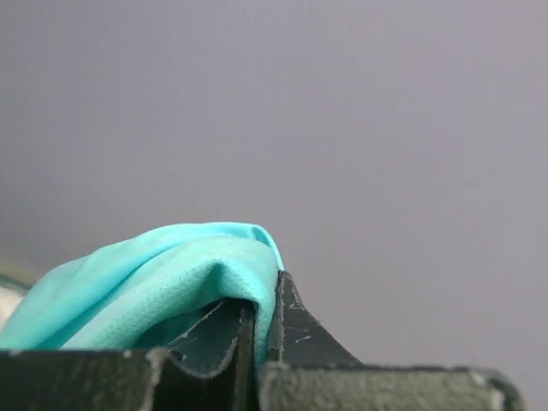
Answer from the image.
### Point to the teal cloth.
<158, 281>

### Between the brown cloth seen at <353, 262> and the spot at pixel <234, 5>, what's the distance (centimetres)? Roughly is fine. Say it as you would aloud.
not in this picture

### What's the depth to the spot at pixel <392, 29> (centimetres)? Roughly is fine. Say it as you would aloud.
forty-three centimetres

